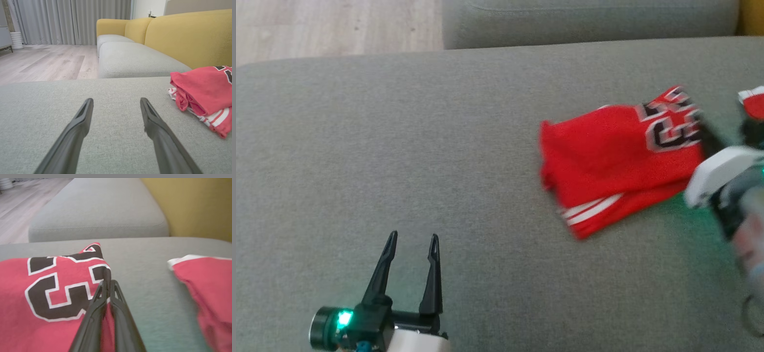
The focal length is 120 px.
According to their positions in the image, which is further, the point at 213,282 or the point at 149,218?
the point at 149,218

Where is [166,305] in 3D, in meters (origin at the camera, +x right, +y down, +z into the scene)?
(0.069, 0.055, 0.162)

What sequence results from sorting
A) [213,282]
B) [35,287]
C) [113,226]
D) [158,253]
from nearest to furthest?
[35,287] → [213,282] → [158,253] → [113,226]

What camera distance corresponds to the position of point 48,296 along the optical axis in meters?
0.09

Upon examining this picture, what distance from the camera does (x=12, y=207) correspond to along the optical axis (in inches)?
60.87

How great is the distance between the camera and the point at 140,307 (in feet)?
0.52

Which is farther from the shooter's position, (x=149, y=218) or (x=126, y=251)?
(x=149, y=218)

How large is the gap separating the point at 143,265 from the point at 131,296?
7.2cm

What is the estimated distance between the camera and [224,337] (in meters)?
0.10

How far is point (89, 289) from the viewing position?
95 millimetres

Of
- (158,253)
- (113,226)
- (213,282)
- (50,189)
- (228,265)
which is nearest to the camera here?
(213,282)

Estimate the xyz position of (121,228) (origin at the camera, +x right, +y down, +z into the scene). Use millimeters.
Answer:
(19, -124, 420)

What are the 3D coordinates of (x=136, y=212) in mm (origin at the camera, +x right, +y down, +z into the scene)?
(72, -188, 450)

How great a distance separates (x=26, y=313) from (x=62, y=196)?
2.138 feet

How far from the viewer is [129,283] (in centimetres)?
18.7

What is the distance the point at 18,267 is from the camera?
101mm

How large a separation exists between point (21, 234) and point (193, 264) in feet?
4.42

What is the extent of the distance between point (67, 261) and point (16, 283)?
47 millimetres

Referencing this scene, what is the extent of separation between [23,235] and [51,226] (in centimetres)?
86.5

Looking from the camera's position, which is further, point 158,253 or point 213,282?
point 158,253

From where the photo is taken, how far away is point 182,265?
0.18 metres

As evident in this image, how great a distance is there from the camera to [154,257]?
0.24 metres

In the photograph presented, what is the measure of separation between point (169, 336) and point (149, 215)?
41.5cm
